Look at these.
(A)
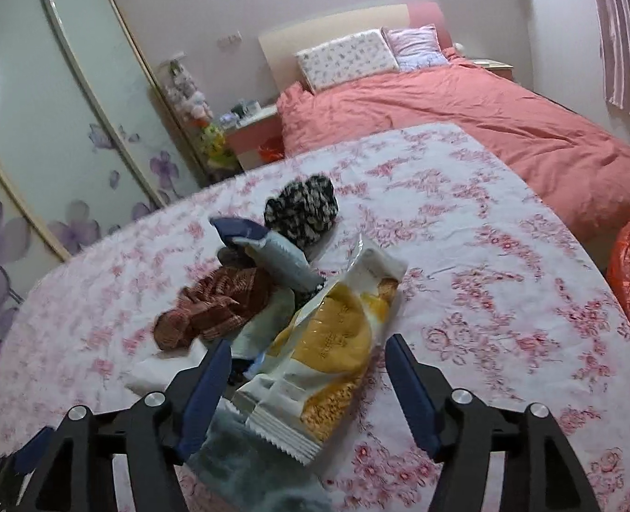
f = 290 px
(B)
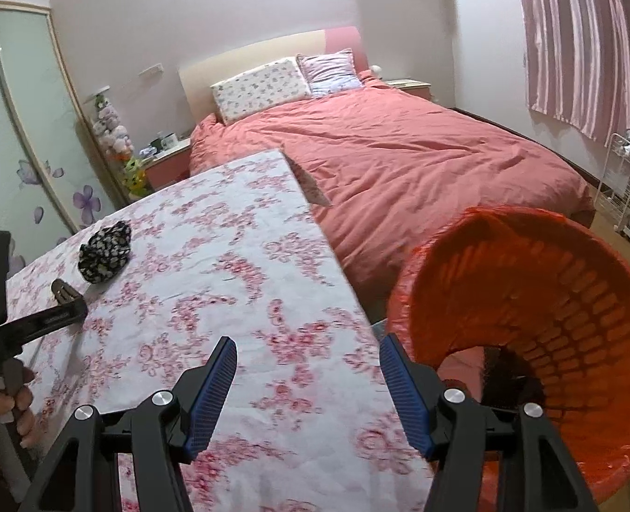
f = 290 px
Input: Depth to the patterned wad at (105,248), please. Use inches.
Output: About 10.7 inches from the camera.
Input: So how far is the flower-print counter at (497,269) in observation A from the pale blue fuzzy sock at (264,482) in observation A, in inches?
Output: The distance is about 8.4 inches.
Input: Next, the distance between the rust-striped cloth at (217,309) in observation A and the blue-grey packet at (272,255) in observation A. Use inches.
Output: Somewhere around 2.1 inches.
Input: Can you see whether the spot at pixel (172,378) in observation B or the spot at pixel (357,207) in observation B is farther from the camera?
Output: The spot at pixel (357,207) in observation B is further.
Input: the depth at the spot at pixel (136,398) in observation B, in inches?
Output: 6.2 inches from the camera.
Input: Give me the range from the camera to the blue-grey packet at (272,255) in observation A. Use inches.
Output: 7.6 inches or so.
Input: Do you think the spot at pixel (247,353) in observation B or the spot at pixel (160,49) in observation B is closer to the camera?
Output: The spot at pixel (247,353) in observation B, by the look of it.
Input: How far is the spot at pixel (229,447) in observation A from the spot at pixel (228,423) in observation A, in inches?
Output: About 0.5 inches, straight-line.
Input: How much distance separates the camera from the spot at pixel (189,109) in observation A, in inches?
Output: 71.5 inches from the camera.
